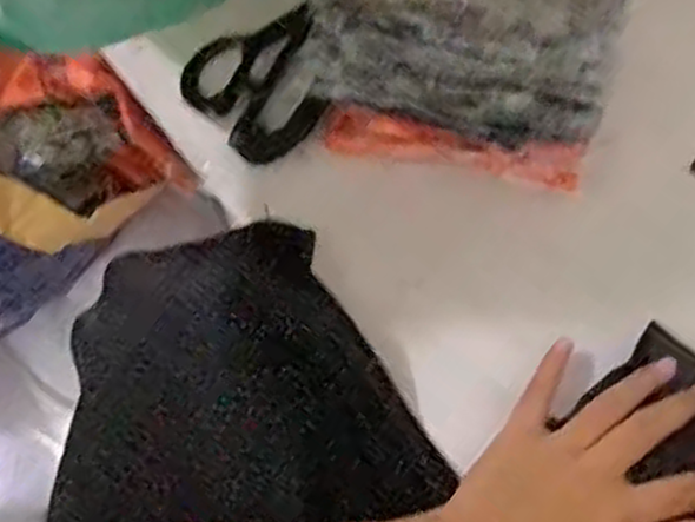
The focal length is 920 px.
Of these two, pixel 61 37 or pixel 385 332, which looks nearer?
pixel 61 37

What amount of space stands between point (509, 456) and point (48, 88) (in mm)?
649

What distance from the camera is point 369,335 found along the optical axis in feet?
1.67

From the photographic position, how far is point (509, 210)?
54.3 cm

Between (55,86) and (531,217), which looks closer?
(531,217)

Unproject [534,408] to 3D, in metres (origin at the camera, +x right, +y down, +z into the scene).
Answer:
(0.094, 0.074, 0.468)

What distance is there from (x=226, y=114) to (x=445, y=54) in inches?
6.66

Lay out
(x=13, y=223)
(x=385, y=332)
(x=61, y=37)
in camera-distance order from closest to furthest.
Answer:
(x=61, y=37) < (x=385, y=332) < (x=13, y=223)

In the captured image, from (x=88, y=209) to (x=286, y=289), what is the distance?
51.4cm

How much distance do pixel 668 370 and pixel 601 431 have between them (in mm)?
52

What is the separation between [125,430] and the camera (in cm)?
46.1

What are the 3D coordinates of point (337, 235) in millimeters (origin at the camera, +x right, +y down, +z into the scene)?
(-6, -15, 543)

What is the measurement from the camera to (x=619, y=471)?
44.3cm

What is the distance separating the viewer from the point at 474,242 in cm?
53.9

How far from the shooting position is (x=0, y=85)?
2.942ft

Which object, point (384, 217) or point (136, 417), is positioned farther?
point (384, 217)

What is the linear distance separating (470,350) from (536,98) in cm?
14.5

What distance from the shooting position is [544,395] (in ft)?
1.56

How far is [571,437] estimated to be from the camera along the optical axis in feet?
1.49

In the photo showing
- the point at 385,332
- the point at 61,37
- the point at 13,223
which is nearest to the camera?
the point at 61,37

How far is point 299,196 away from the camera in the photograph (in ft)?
1.79

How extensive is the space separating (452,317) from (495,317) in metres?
0.02

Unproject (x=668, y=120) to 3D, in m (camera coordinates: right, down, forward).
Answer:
(0.189, -0.083, 0.548)
